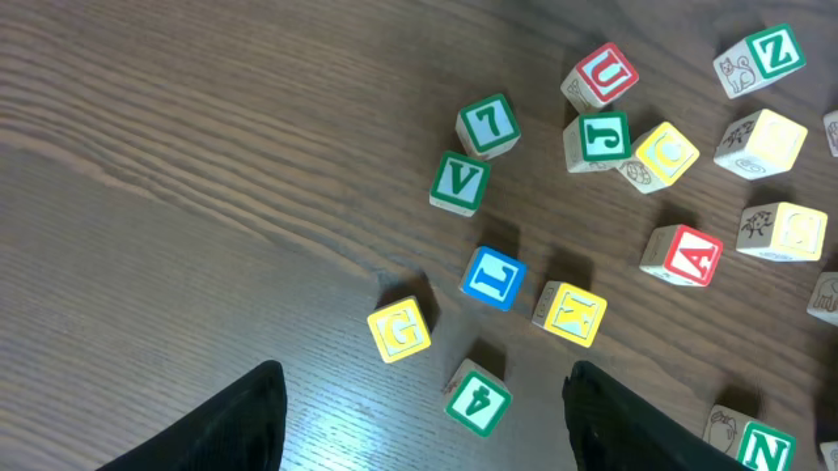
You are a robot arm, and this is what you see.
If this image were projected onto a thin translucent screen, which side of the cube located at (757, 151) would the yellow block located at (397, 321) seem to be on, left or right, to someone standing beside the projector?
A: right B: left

B

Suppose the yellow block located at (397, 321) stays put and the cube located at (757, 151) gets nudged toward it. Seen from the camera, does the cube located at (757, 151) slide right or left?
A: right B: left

B

